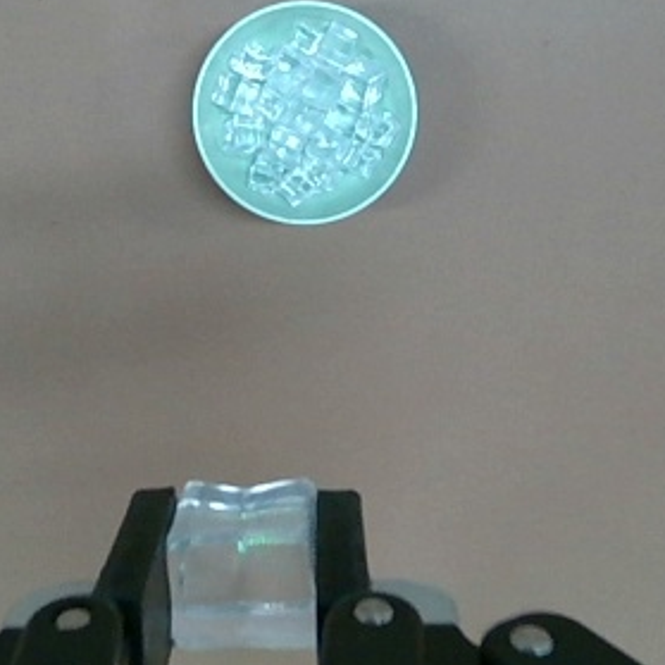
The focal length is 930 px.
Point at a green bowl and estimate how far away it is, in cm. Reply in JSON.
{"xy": [270, 27], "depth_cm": 56.4}
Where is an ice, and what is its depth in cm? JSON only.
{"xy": [239, 544], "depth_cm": 15.1}
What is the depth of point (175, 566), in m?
0.149
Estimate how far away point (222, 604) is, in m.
0.153
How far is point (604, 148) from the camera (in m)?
0.607
